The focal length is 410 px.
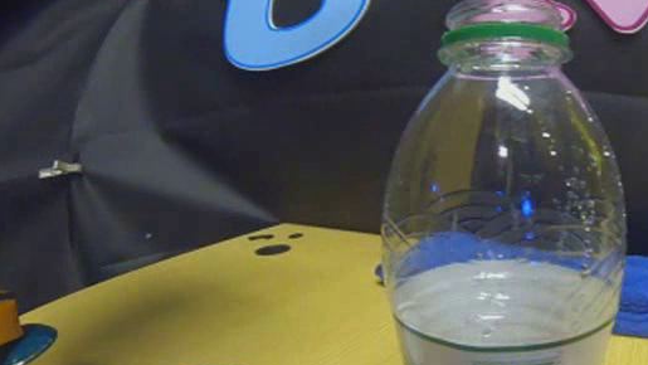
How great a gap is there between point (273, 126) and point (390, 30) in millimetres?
293

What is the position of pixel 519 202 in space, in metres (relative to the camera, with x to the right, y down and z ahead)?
(0.040, 0.003, 0.080)

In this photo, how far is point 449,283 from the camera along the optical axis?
86 millimetres

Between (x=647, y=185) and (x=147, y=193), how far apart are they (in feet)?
2.916

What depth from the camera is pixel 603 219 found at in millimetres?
78

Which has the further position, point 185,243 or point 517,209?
point 185,243

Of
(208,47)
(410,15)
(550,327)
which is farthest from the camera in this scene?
(208,47)

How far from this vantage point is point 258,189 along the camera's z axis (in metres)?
0.822

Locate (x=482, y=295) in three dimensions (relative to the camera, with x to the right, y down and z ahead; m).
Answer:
(0.034, 0.027, 0.081)

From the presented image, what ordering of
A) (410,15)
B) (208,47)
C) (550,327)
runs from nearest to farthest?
(550,327) < (410,15) < (208,47)

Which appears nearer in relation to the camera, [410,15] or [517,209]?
[517,209]

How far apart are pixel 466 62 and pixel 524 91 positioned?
0.017 m

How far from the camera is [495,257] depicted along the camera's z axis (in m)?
0.080

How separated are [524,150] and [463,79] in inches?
1.06

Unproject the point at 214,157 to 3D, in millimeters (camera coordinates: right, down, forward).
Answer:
(-228, -69, 839)

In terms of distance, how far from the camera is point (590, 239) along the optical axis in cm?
7.6

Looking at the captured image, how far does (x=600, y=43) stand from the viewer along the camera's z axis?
1.309 feet

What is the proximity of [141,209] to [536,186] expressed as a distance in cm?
88.5

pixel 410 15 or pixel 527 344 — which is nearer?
pixel 527 344

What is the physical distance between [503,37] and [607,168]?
45 millimetres

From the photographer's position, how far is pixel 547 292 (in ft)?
0.250

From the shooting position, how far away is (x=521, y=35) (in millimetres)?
89

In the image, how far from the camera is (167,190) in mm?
852
